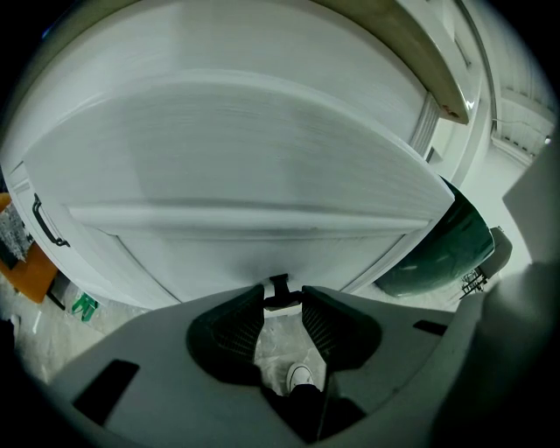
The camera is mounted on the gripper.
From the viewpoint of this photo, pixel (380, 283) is 72.8 centimeters away.
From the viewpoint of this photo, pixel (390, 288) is 67.9 centimeters away.
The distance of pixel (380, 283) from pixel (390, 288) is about 8.0 centimeters.
